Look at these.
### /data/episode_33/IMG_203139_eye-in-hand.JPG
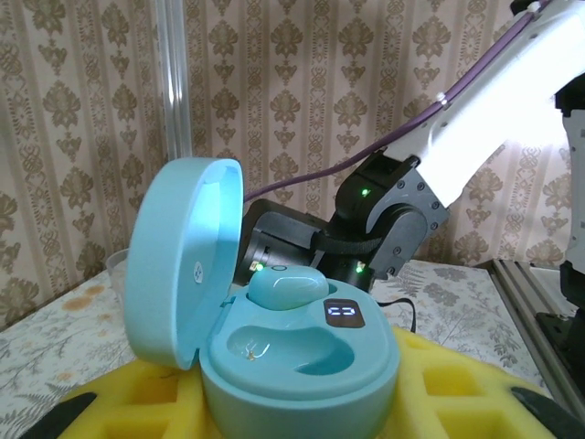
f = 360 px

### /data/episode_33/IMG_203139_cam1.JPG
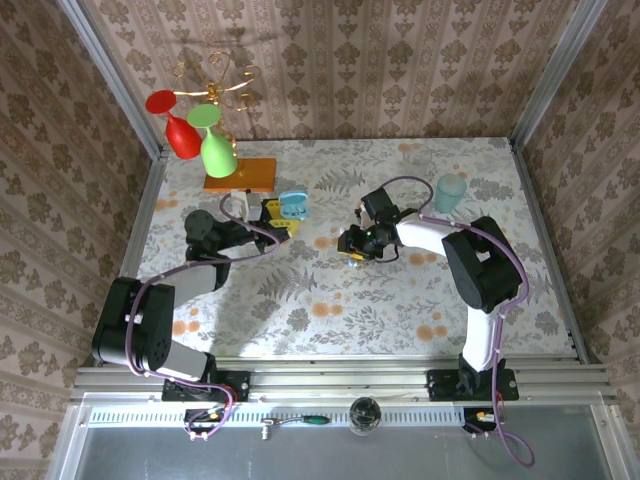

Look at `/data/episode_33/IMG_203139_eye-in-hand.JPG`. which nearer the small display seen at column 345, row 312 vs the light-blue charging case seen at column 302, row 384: The light-blue charging case
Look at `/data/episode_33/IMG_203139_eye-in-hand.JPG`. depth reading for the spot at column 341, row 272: 28.3 centimeters
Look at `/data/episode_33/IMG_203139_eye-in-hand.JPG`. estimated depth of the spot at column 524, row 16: 28.4 centimeters
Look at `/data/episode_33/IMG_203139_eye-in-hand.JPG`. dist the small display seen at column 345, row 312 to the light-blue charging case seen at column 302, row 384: 2.8 centimeters
